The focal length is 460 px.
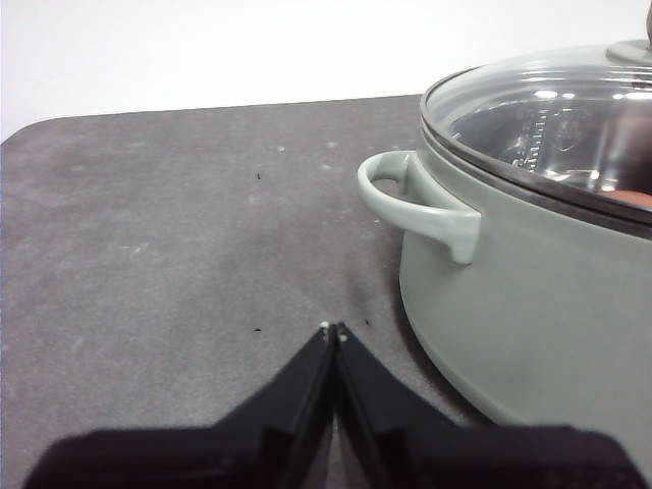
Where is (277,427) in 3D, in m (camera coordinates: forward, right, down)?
(0.077, -0.009, 0.030)

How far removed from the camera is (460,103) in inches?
11.27

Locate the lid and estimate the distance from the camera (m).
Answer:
[549,122], 0.320 m

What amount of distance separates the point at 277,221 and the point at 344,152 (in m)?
0.168

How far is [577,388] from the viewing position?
0.180m

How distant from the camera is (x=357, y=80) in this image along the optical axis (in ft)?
2.445

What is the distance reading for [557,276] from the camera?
16.8 centimetres

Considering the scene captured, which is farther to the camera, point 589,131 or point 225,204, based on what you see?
point 225,204

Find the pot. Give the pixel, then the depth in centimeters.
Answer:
(529, 295), 18.0 centimeters

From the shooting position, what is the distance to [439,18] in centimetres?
71.1

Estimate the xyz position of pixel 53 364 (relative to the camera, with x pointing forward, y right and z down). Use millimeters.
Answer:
(283, -170, 73)

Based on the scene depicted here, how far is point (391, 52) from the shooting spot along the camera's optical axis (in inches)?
28.68

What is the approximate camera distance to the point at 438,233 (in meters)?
0.194

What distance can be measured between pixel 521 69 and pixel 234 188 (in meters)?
0.288

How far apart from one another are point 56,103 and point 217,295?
54.8 centimetres

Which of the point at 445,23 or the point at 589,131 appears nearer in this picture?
the point at 589,131

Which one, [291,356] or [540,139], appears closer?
[291,356]

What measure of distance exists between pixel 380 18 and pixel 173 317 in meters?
0.576

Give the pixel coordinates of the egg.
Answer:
(634, 195)

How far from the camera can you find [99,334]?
0.993 ft
